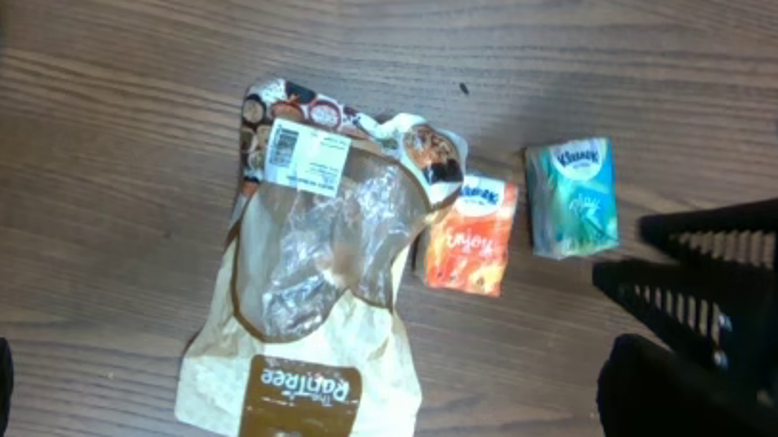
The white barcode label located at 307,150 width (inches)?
1.8 inches wide.
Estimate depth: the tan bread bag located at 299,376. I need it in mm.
Approximately 374 millimeters.
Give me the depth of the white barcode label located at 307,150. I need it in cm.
Estimated at 37.9 centimeters.
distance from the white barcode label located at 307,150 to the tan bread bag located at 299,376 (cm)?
Estimated: 13.6 centimeters.
